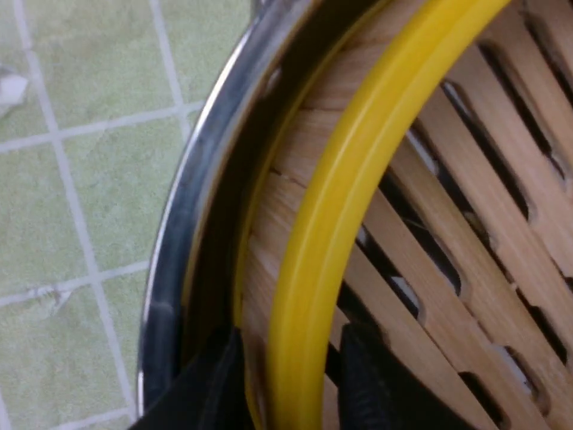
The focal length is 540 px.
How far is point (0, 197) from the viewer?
0.546 ft

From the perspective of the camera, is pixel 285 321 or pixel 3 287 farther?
pixel 3 287

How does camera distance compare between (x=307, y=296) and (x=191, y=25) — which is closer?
(x=307, y=296)

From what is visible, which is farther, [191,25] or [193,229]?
[191,25]

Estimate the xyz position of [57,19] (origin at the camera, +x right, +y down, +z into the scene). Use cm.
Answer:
(-7.0, -6.0, 16.6)

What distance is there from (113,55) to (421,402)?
0.138m

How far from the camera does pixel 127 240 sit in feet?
0.574

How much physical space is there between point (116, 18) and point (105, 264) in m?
0.077

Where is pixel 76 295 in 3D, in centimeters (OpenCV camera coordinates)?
(-6.8, 2.6, 17.3)

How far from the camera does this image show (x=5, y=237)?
0.167 metres

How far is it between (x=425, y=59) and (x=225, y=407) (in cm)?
6.6

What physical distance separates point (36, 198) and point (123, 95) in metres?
0.042

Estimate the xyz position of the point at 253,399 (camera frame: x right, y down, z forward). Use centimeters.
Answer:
(-0.6, 3.6, 10.5)

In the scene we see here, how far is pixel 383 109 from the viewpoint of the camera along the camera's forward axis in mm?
93

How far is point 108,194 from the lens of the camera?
0.173 meters

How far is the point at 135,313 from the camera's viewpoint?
177 millimetres

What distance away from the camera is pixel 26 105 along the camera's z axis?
0.166m

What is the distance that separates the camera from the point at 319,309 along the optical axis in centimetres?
9.5

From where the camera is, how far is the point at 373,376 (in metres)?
0.091

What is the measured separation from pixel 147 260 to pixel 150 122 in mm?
45

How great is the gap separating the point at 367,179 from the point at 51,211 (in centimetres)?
11.6
